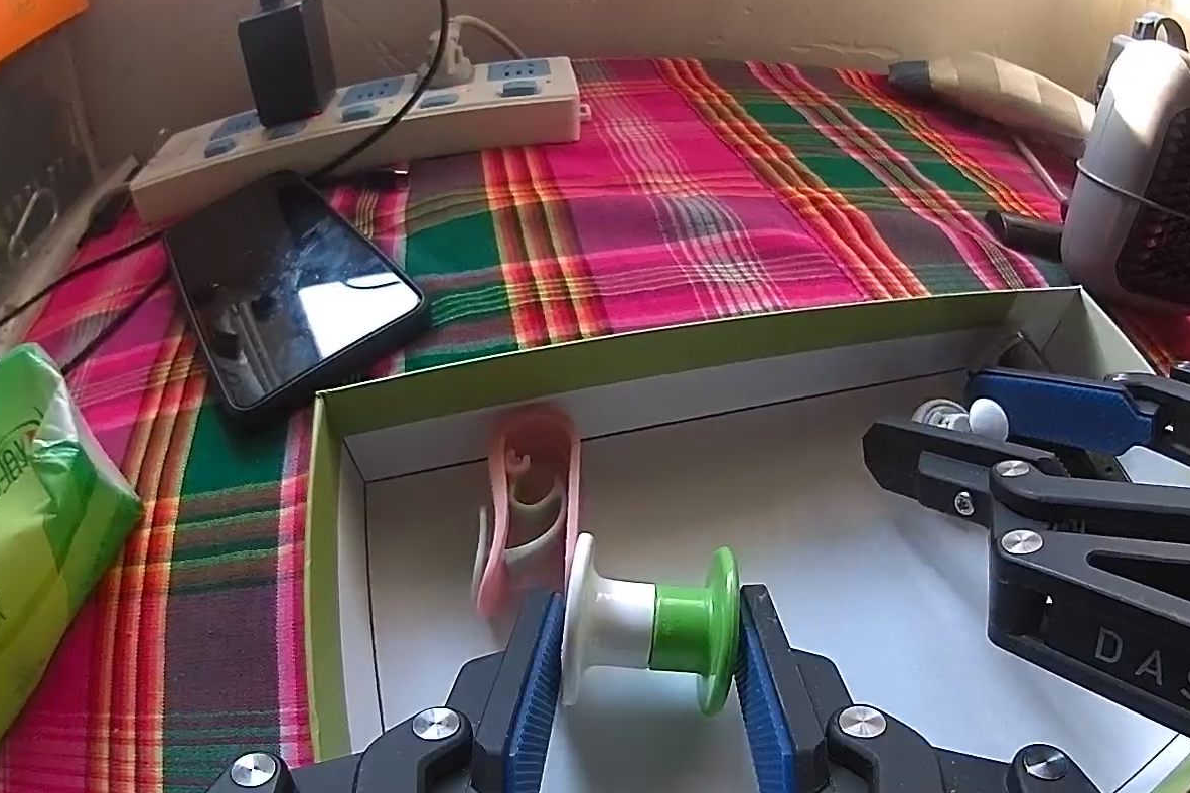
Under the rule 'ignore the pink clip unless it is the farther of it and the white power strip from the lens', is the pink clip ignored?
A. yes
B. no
A
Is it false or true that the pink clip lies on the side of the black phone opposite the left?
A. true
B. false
A
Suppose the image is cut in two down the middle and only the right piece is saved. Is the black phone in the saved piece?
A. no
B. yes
A
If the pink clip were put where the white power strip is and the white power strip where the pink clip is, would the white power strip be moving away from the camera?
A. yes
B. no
B
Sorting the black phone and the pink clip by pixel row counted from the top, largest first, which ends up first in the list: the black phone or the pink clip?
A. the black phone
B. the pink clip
B
